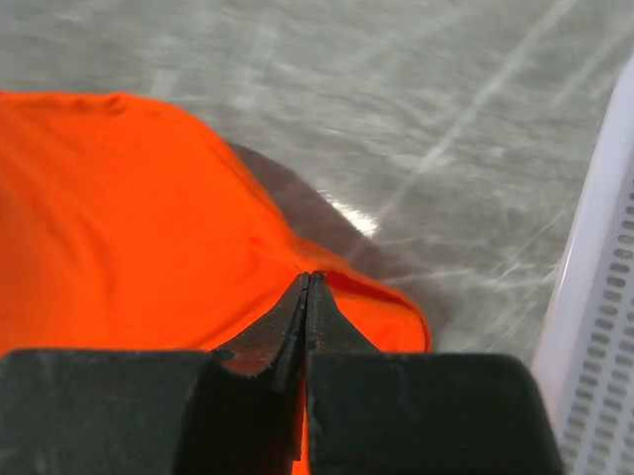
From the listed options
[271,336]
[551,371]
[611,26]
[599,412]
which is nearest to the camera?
[271,336]

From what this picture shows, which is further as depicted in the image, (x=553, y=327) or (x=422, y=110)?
(x=422, y=110)

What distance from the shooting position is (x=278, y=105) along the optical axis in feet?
1.132

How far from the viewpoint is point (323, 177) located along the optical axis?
1.067 feet

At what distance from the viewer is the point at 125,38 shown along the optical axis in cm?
41.1

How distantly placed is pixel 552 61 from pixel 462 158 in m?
0.093

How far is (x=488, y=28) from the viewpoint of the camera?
0.292m

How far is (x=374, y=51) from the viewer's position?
0.320m

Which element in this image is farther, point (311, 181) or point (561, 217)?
point (311, 181)

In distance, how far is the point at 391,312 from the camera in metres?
0.259

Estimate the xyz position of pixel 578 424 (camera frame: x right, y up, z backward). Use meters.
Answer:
(0.169, -0.121, -0.247)

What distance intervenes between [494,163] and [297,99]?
0.171 m

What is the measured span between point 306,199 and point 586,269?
210 mm

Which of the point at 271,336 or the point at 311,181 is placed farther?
the point at 311,181

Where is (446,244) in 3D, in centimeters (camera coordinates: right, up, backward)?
(9.6, -0.6, -28.9)

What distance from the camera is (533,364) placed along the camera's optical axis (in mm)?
176

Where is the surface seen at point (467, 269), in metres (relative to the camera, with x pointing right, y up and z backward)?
(0.110, -0.024, -0.283)

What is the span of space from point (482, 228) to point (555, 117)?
3.67 inches

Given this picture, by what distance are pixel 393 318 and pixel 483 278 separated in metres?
0.076

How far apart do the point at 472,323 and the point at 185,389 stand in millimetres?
280

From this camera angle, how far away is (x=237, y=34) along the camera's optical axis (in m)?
0.366

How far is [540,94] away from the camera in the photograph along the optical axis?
276 millimetres

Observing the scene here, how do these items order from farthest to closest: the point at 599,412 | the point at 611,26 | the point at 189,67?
1. the point at 189,67
2. the point at 611,26
3. the point at 599,412
